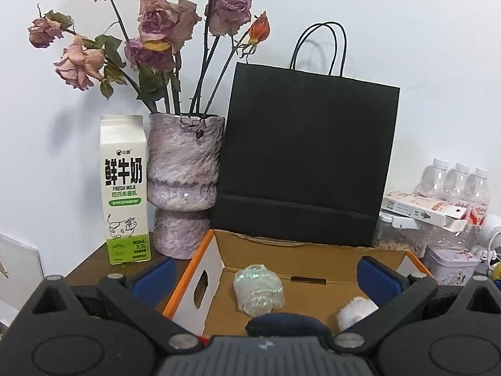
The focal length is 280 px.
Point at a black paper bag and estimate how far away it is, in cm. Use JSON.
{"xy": [307, 145], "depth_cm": 40.8}
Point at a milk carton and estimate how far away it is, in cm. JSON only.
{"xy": [121, 133], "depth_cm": 37.4}
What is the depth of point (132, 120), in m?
0.394
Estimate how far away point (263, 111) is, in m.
0.402
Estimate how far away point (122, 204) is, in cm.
38.8
